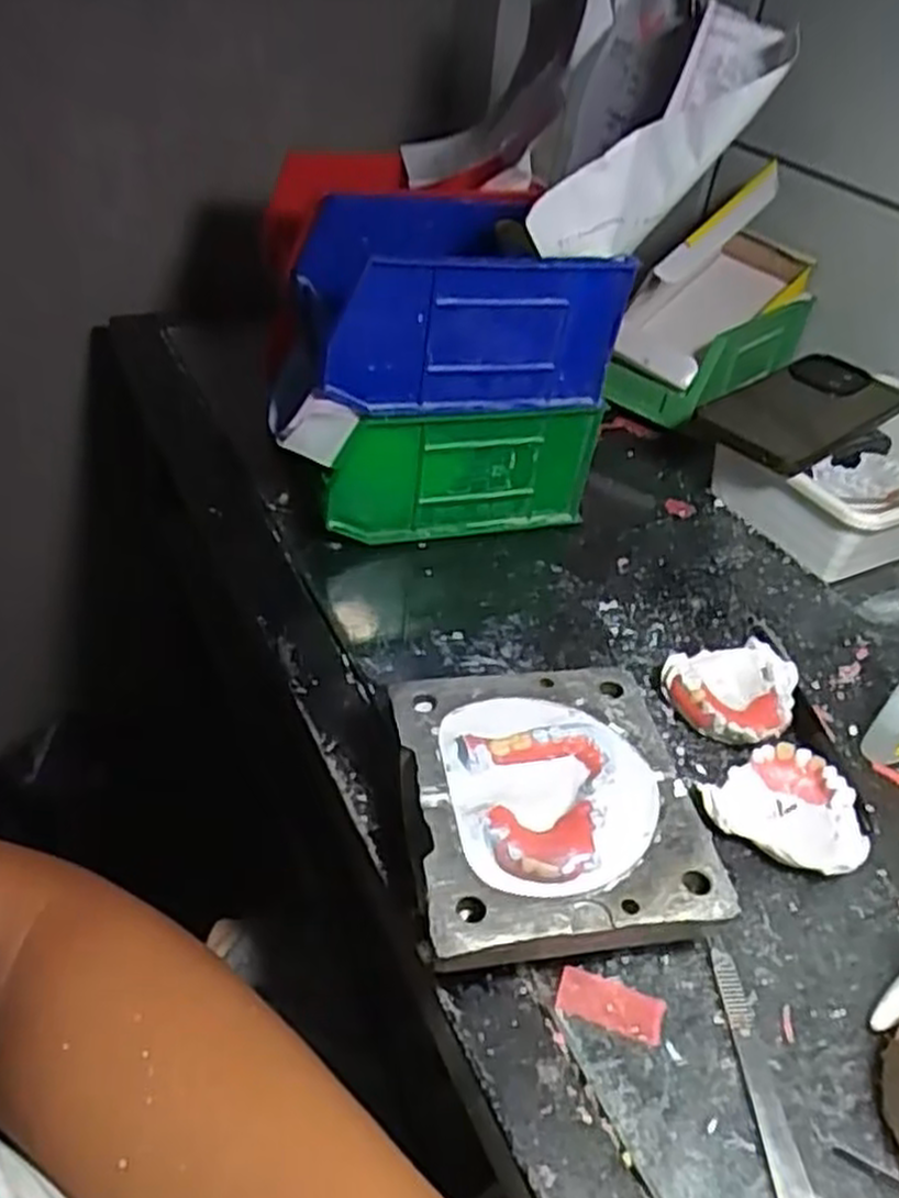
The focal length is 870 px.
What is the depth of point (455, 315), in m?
0.446
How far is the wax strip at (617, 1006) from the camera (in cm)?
32.8
